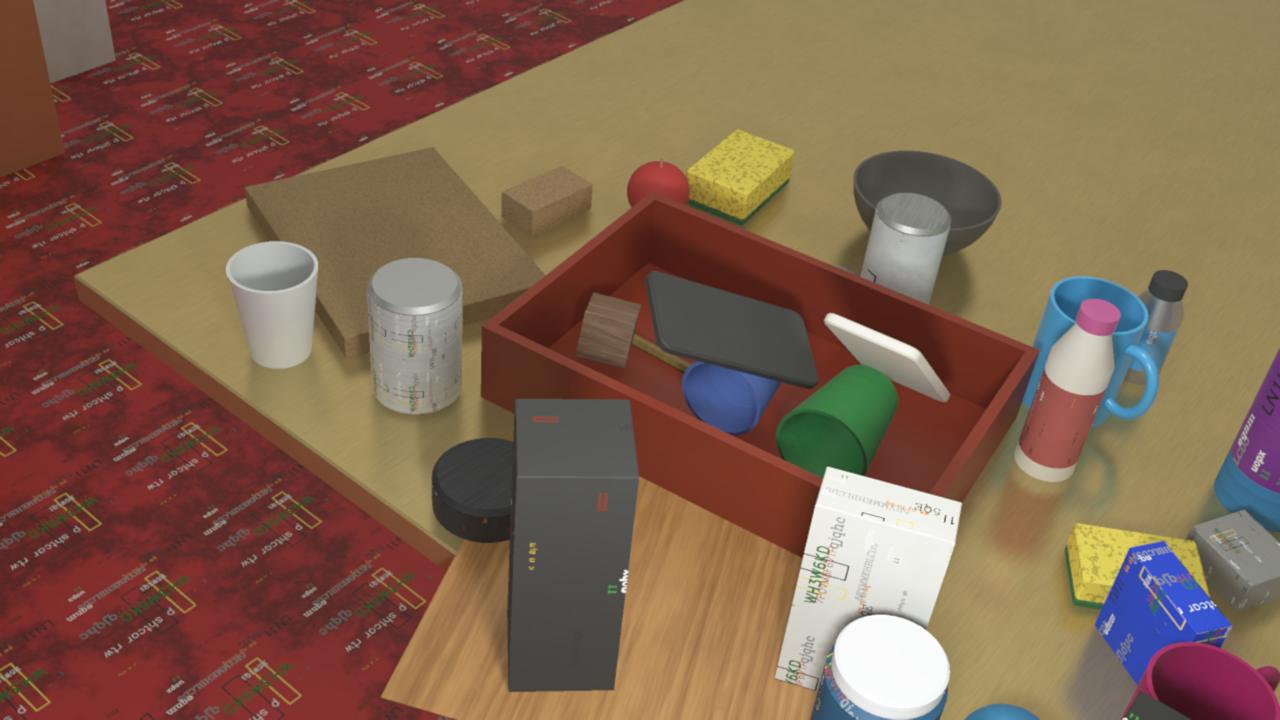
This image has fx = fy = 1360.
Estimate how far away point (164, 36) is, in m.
3.211
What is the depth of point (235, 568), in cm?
196.8
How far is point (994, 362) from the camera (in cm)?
114.2
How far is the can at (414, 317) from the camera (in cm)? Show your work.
Actual span ≈ 12.6 cm
Edges: (414, 258), (414, 414)
Span in the image = 414 - 258 = 156 px
Depth = focal length * actual span / span in the image = 1360 * 12.6 / 156 = 109.8 cm
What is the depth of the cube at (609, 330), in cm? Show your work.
Actual span ≈ 4.5 cm
Edges: (582, 324), (633, 336)
Span in the image = sqrt((633 - 582)^2 + (336 - 324)^2) = 52 px
Depth = focal length * actual span / span in the image = 1360 * 4.5 / 52 = 117.7 cm
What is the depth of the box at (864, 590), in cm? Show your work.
Actual span ≈ 8.4 cm
Edges: (800, 573), (932, 608)
Span in the image = sqrt((932 - 800)^2 + (608 - 573)^2) = 137 px
Depth = focal length * actual span / span in the image = 1360 * 8.4 / 137 = 83.4 cm
